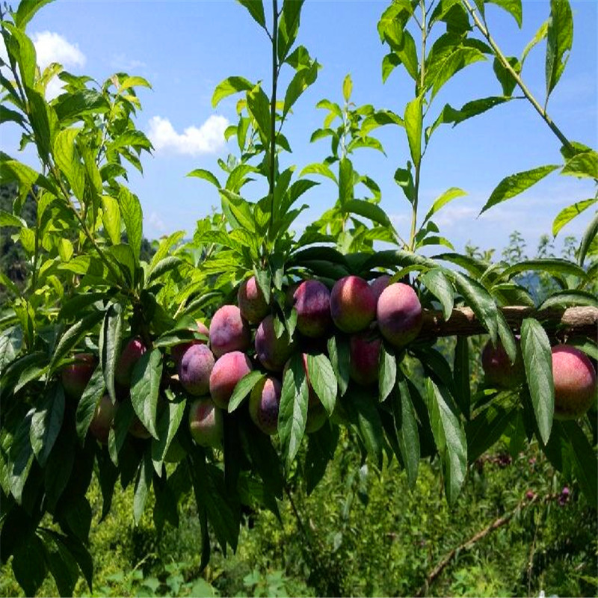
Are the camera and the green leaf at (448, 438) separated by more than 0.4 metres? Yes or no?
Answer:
Yes
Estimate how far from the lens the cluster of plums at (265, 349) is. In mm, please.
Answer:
799 millimetres
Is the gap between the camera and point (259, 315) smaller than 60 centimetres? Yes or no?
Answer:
No
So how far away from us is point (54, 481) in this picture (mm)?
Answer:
863 millimetres
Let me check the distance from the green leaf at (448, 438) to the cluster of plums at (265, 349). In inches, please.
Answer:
6.5 inches
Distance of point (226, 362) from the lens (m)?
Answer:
0.815 metres
